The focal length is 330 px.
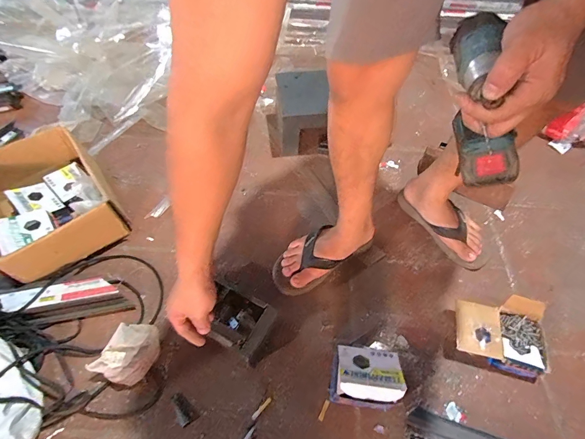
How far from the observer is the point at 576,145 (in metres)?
1.10

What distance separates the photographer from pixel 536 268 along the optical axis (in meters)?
0.86

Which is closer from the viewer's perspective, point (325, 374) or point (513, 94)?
point (513, 94)

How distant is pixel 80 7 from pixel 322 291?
5.129ft

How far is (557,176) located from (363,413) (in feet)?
3.11

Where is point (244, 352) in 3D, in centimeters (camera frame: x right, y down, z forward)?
(-9.4, 26.3, 65.3)

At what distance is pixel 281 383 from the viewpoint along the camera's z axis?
2.308 feet

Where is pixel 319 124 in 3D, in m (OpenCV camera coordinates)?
(0.085, -0.302, 1.052)

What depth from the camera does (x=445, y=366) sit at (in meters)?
0.73

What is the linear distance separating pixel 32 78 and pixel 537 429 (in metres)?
1.82

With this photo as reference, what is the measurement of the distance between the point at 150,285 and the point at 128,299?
0.185ft

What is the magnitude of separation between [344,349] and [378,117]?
17.22 inches

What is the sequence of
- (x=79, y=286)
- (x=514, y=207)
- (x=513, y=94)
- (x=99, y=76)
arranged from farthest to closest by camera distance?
(x=99, y=76) → (x=514, y=207) → (x=79, y=286) → (x=513, y=94)

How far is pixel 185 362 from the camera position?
724 mm

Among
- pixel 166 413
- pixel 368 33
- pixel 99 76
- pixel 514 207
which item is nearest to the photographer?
pixel 368 33

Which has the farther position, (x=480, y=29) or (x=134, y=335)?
(x=134, y=335)

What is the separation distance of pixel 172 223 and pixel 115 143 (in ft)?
1.30

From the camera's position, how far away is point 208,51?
0.27 m

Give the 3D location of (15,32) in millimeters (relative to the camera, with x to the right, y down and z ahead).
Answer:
(-1159, -782, 1382)

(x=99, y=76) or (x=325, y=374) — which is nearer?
(x=325, y=374)

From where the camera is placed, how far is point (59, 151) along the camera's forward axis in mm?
968

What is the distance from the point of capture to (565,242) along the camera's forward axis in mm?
916

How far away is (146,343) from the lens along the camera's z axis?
0.70 metres
